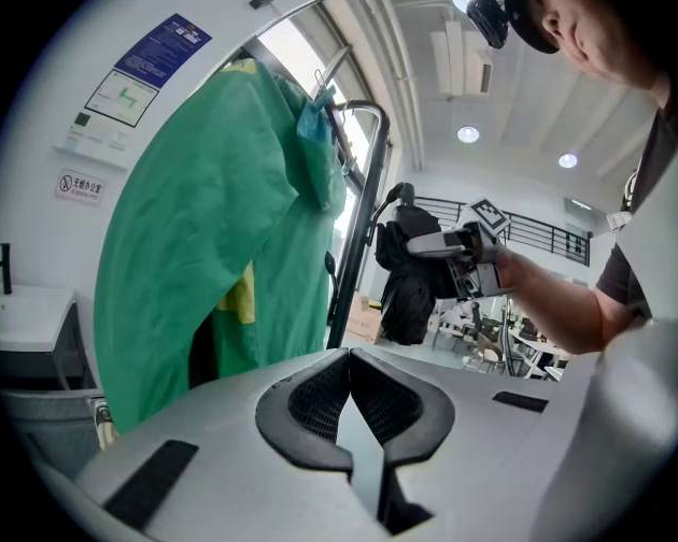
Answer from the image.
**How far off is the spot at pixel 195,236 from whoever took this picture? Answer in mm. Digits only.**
87

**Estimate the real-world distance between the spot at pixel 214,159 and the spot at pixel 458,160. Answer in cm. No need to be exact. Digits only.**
591

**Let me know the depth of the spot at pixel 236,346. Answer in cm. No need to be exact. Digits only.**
18

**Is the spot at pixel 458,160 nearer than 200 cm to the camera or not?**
No

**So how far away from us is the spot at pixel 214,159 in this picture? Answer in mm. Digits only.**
93

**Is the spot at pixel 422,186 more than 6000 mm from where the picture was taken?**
No

